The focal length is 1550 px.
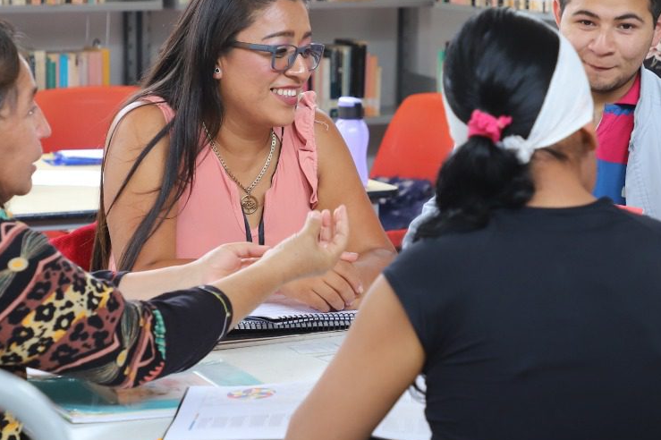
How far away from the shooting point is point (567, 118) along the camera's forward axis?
58.8 inches

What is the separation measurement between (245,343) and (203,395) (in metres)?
0.32

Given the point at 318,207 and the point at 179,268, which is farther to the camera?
the point at 318,207

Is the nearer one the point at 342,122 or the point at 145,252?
the point at 145,252

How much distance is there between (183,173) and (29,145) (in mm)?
801

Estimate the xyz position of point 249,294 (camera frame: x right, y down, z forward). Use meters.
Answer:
(-0.10, 0.09, 1.92)

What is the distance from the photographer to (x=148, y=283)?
2139 mm

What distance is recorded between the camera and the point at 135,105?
8.38 ft

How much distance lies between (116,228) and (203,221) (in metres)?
0.15

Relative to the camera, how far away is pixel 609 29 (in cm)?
249

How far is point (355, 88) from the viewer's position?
5.86 m

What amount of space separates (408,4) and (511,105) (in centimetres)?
443

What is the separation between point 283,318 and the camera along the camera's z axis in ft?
7.25

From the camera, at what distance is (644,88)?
100 inches

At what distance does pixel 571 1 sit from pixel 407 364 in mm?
1191

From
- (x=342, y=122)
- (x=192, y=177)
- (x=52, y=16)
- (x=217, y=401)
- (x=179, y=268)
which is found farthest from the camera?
(x=52, y=16)

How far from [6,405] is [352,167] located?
1.58m

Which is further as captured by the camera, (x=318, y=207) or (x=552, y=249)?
(x=318, y=207)

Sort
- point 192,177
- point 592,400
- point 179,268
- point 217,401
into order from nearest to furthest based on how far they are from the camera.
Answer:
point 592,400 < point 217,401 < point 179,268 < point 192,177

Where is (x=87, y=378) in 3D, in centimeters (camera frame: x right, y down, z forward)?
(-27, 18, 173)

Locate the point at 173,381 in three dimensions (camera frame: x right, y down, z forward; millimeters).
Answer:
(-194, 199, 1918)

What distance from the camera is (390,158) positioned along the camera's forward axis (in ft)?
13.6

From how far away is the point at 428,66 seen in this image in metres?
6.23
